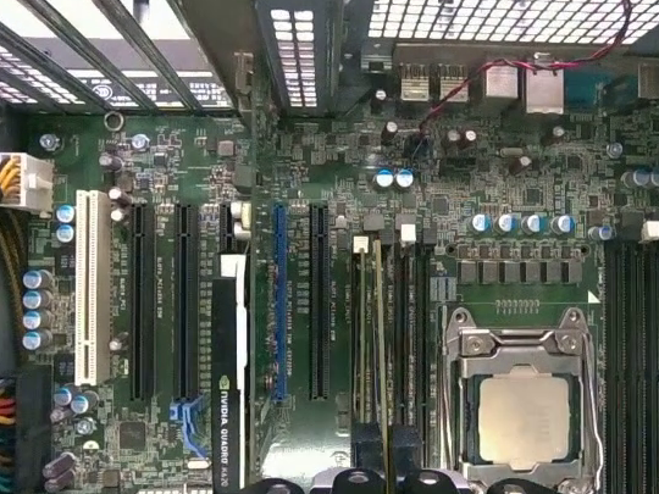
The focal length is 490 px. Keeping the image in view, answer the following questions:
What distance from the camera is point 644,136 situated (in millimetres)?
234

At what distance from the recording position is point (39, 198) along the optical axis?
0.219 metres

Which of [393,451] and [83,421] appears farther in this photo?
[83,421]

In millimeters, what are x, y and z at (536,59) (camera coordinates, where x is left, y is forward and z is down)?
(-88, 203, -80)

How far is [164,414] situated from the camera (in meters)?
0.226

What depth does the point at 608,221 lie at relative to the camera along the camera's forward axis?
231mm

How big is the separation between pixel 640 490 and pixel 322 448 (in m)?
0.156

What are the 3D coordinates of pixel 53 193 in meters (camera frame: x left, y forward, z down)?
(0.128, 0.230, -0.025)

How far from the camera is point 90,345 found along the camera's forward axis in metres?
0.212

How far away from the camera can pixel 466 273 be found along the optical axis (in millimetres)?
225

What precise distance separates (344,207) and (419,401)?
98 millimetres

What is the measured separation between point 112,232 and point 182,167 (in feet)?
0.144

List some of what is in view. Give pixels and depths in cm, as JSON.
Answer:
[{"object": "CPU socket", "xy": [525, 417], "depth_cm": 22.0}]

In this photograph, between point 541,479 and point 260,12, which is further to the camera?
point 541,479

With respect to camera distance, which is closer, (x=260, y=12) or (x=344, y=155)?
(x=260, y=12)

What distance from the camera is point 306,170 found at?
9.14 inches

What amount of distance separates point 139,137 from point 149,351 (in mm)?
100

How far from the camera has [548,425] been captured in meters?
0.219
